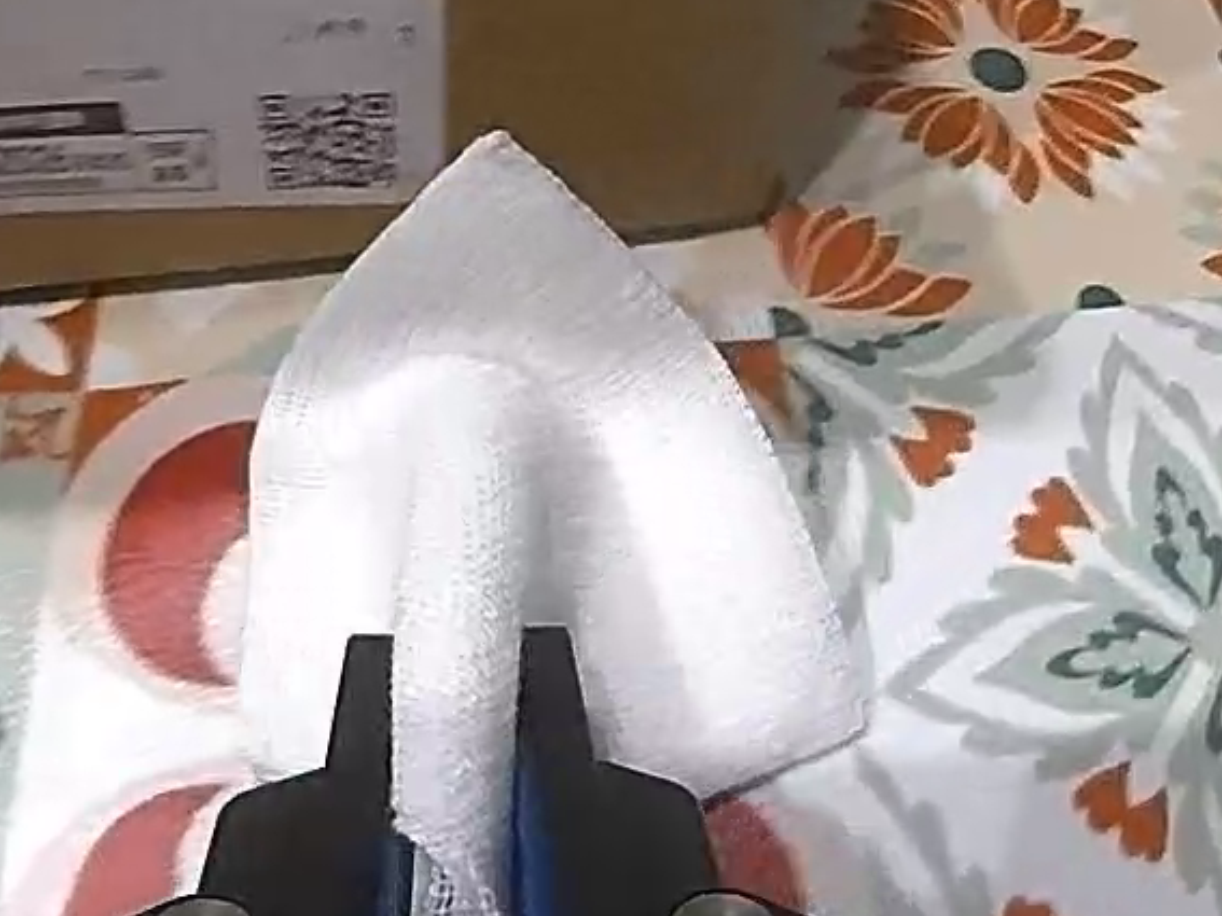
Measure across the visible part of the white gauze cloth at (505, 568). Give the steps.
Actual size ≈ 6.3 cm
Edge pixels: (266, 766), (733, 381)
Size in the image = √((733 - 266)² + (766 - 381)²) = 605 px
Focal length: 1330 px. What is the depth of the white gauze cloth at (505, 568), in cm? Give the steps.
Depth = focal length × actual size / size in the image = 1330 × 6.3 / 605 = 13.8 cm
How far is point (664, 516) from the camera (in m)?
0.133
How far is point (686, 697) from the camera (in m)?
0.128
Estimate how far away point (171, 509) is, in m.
0.158
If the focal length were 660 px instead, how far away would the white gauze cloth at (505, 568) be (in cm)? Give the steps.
Depth = focal length × actual size / size in the image = 660 × 6.3 / 605 = 6.9 cm
